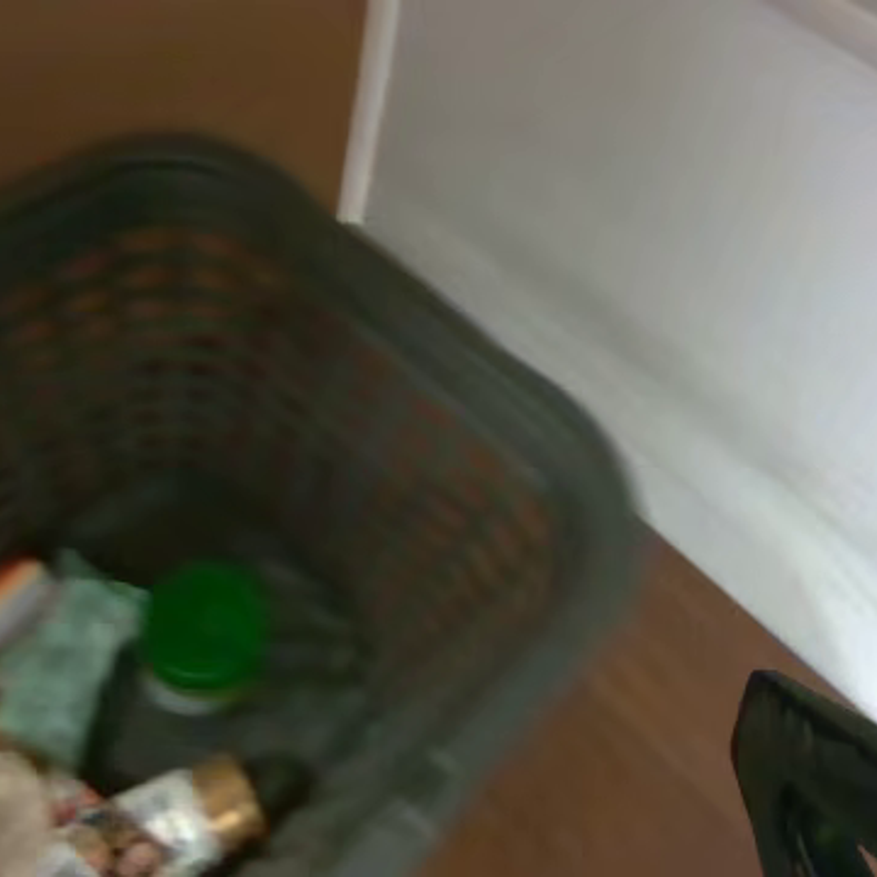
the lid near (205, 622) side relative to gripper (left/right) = left
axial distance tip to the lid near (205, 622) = 29 cm
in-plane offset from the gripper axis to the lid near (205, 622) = left 8 cm; down 22 cm
